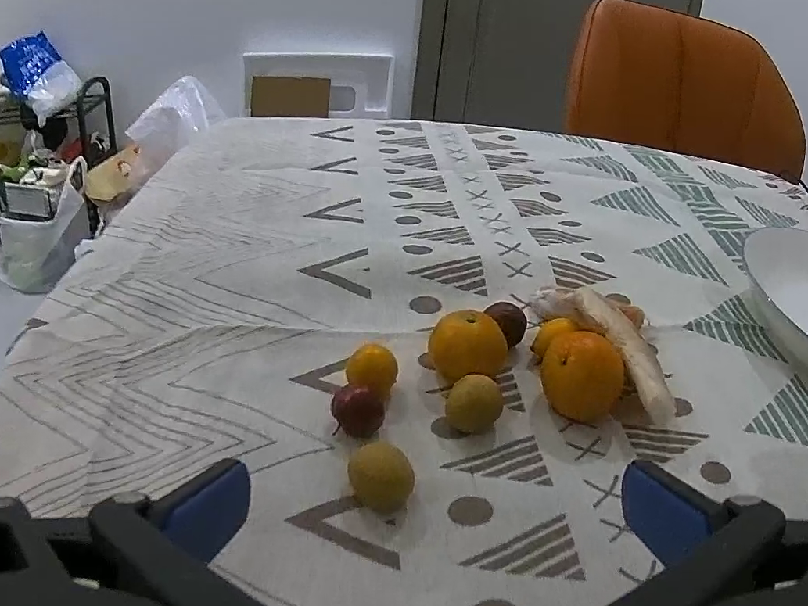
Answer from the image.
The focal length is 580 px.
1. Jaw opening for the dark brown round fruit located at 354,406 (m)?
It measures about 0.024 m.
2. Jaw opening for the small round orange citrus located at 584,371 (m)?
It measures about 0.040 m.
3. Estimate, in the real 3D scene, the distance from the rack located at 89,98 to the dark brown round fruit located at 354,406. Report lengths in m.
roughly 1.798 m
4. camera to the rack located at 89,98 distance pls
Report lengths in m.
Estimated at 1.489 m.
